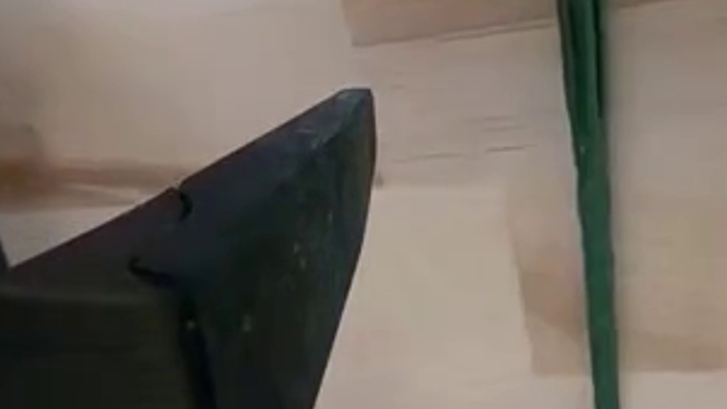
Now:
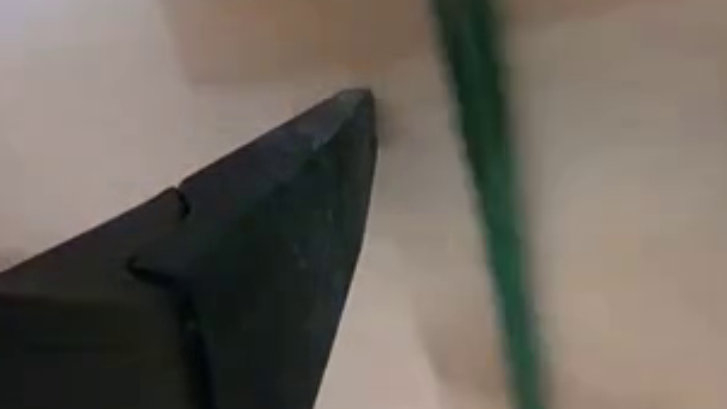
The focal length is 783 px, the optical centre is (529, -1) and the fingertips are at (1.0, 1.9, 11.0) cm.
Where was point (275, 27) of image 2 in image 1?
out of view
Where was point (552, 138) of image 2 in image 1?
[645, 100]
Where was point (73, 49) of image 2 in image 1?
[264, 6]
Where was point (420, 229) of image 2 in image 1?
[528, 166]
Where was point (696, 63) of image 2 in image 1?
out of view
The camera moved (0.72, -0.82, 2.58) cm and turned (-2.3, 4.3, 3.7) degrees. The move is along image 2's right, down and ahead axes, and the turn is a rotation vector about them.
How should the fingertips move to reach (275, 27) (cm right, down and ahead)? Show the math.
In image 1: out of view, so can't triangulate
Depth by eye: about 10.7 cm
Right of the camera = (x - centre x) * depth / focal length = (275 - 529) * 10.7 / 783 = -3.5 cm
Down from the camera = (y - centre y) * depth / focal length = (27 - (-1)) * 10.7 / 783 = 0.4 cm
From the fingertips = (right, down, depth) - fingertips = (-3.5, 0.4, 10.7) - (1.0, 1.9, 11.0) = (-4.5, -1.5, -0.3) cm
If I closed now, would that point be between the fingertips? maybe
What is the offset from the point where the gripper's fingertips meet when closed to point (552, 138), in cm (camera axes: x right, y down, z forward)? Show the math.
In image 1: (645, 100)
Lens distortion: small
Corrected for the turn = (645, 100) rotated by (2.3, -4.3, -3.7) degrees = (590, 62)
Parallax in y = 62 - 138 = -76 px
Pixels from centre = 62 - (-1) = 63 px
Depth = (focal length * move down - pixels from centre * move ahead) / parallax = (783 * (-0.82) - 63 * 2.58) / (-76) = (-642.06 - 162.54) / (-76) = -804.6 / (-76) = 10.6 cm
Right of the camera = (x - centre x) * depth / focal length = (552 - 529) * 10.6 / 783 = 0.3 cm
Down from the camera = (y - centre y) * depth / focal length = (138 - (-1)) * 10.6 / 783 = 1.9 cm
From the fingertips = (right, down, depth) - fingertips = (0.3, 1.9, 10.6) - (1.0, 1.9, 11.0) = (-0.7, 0.0, -0.4) cm
If I closed now, would that point be between the fingertips? yes
